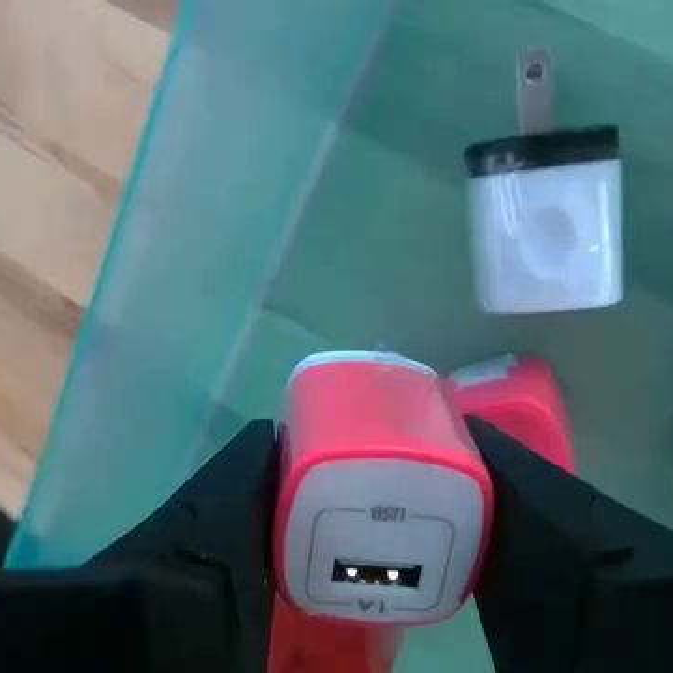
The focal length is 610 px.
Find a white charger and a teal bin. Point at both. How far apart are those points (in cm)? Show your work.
White charger: at (546, 217), depth ≈ 11.5 cm
Teal bin: at (214, 225), depth ≈ 17.8 cm
Offset in the image plane ≈ 7.4 cm
Depth offset = 17.8 - 11.5 = 6.3 cm
Total distance = √(offset in the image plane² + depth offset²) = √(7.4² + 6.3²) = 9.7 cm
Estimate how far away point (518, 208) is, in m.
0.115
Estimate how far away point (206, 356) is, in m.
0.189
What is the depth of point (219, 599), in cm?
5.9
